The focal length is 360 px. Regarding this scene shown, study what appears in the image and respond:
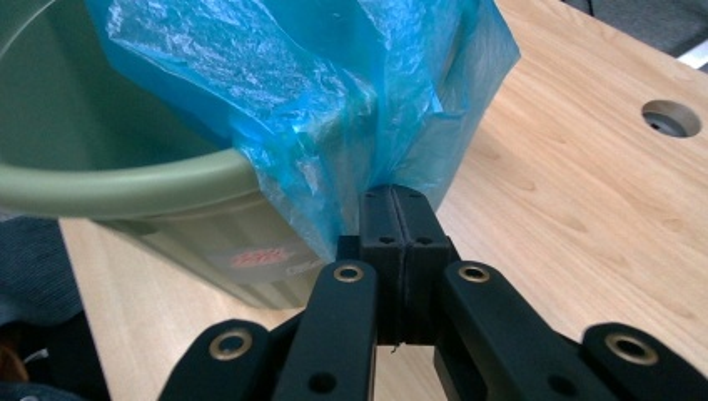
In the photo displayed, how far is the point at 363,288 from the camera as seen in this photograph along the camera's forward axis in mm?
68

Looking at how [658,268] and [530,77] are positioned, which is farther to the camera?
[530,77]

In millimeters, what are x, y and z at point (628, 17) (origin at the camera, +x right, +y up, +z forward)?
(1080, 716, 1414)

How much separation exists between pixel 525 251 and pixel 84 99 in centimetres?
30.8

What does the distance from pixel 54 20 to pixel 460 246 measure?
0.290m

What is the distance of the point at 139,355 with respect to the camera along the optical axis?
0.828 feet

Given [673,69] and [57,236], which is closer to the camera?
[57,236]

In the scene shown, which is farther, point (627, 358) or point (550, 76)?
point (550, 76)

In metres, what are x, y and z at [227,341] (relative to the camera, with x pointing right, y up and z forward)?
(-0.021, -0.024, 0.060)

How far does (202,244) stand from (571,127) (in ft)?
1.131

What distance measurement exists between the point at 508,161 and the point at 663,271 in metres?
0.140

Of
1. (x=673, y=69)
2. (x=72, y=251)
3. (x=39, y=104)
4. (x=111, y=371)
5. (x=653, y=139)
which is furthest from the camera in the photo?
(x=673, y=69)

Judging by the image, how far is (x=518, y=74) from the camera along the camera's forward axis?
1.268 ft

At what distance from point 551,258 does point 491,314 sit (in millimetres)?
253

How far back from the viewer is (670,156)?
1.056ft

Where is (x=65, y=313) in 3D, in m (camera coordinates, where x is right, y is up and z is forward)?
(-0.240, -0.094, 0.300)

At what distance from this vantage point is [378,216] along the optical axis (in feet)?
0.307

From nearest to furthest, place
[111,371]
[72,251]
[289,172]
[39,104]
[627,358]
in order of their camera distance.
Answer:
[627,358], [289,172], [39,104], [111,371], [72,251]

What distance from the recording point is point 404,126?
0.113m

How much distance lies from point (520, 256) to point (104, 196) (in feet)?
0.894

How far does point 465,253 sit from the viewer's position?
28.2 cm

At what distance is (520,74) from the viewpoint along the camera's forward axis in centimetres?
38.7

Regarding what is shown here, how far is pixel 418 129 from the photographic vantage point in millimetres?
114
